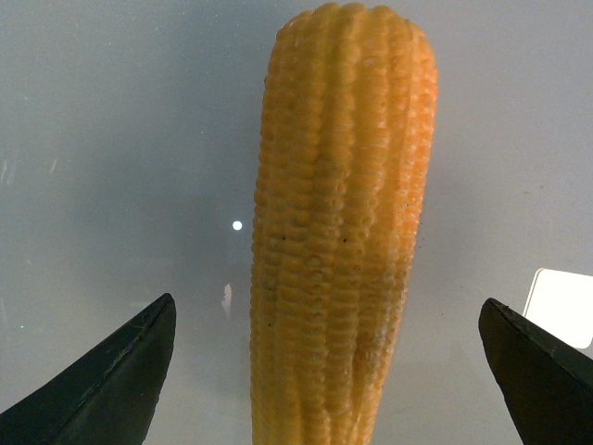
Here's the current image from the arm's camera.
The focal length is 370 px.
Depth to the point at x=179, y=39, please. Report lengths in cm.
12.9 centimetres.

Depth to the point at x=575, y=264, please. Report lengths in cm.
14.4 centimetres.

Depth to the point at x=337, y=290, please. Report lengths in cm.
9.2 centimetres.

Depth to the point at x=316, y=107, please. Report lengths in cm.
8.6 centimetres.

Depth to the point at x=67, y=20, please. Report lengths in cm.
12.8 centimetres.

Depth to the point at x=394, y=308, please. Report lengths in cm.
9.9 centimetres.

